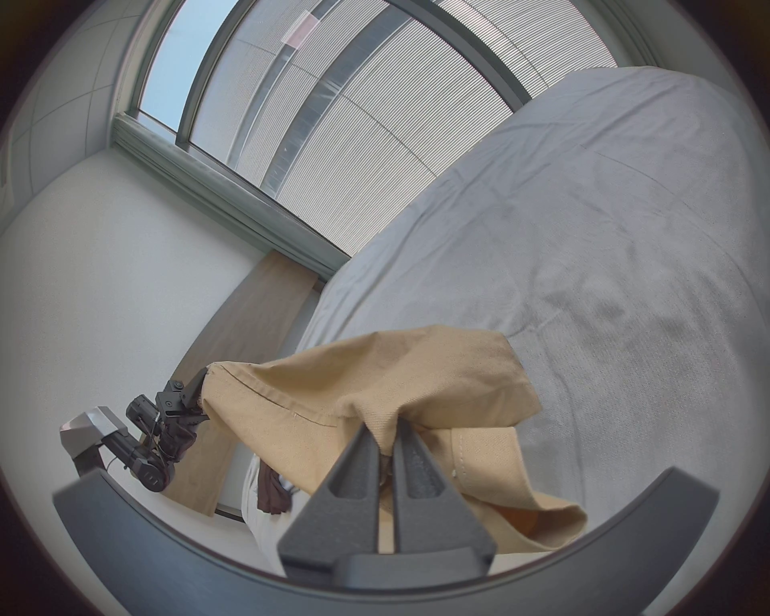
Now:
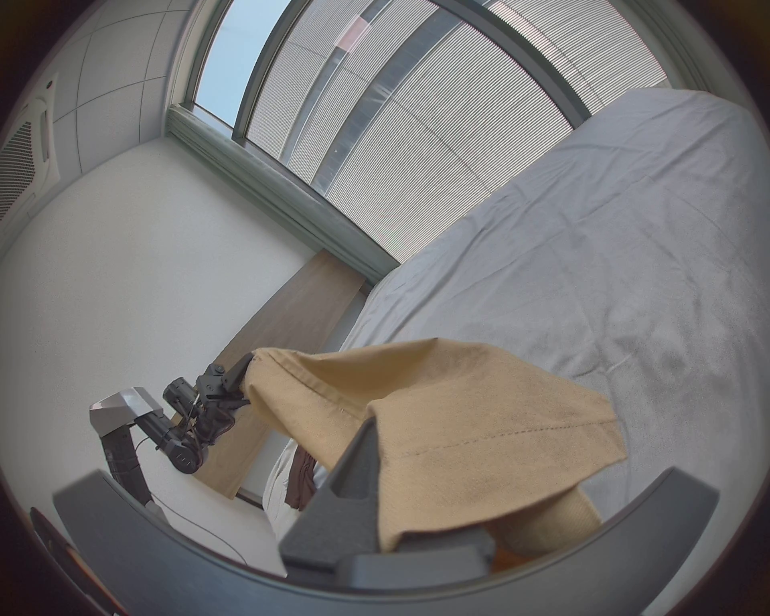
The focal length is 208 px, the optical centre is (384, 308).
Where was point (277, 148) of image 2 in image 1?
[224, 151]
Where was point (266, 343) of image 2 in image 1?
[220, 353]
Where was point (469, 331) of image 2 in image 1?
[408, 311]
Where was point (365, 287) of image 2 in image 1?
[318, 284]
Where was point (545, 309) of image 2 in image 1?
[476, 278]
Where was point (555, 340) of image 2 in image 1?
[485, 306]
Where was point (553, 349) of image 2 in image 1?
[483, 315]
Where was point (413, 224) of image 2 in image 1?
[361, 217]
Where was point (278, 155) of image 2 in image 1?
[225, 158]
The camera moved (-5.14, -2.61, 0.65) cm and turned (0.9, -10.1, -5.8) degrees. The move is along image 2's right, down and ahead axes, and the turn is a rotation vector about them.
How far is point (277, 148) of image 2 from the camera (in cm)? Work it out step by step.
Match in image 1: (224, 151)
Lens distortion: too large to triangulate
Depth by eye ≈ 117.2 cm
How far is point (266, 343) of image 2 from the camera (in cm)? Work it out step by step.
Match in image 1: (220, 353)
Lens distortion: too large to triangulate
Depth by eye ≈ 95.2 cm
